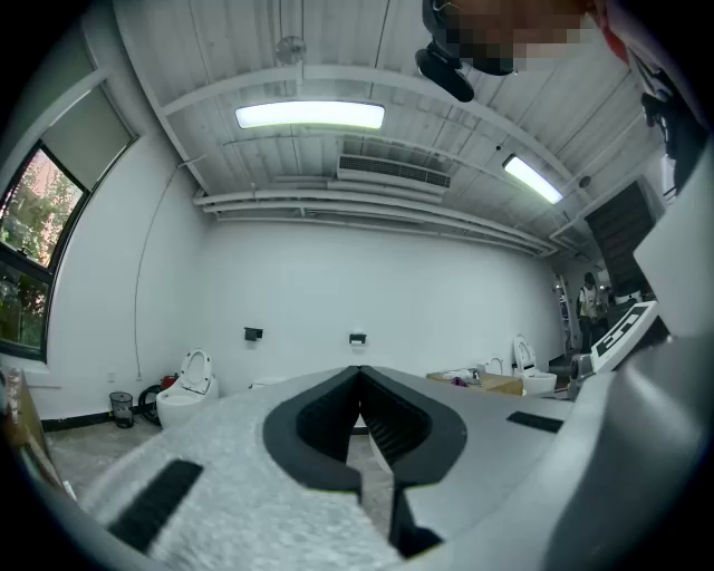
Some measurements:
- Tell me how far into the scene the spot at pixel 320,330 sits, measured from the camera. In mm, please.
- Its depth is about 1786 mm.
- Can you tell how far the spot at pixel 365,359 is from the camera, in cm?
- The depth is 174.9 cm.
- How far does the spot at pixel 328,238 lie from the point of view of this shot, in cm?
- It's roughly 215.0 cm from the lens.
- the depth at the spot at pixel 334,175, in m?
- Estimated at 1.872 m.
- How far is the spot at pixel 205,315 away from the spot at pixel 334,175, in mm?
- I get 2347 mm.
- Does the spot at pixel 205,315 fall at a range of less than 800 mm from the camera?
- No.
